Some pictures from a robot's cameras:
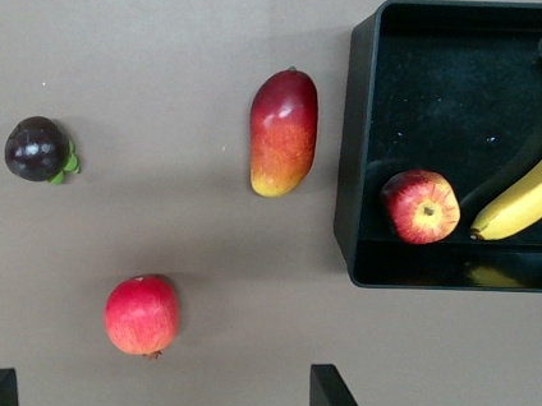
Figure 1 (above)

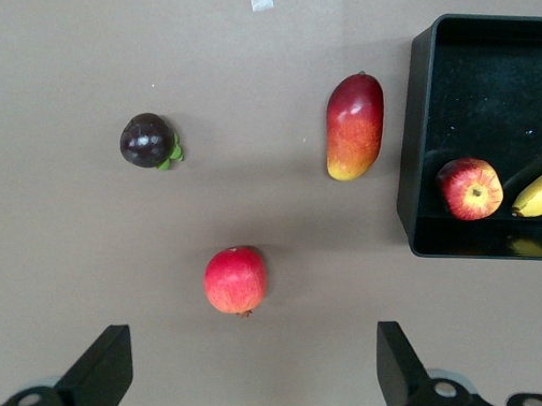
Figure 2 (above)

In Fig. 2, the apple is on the right.
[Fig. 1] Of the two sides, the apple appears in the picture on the right.
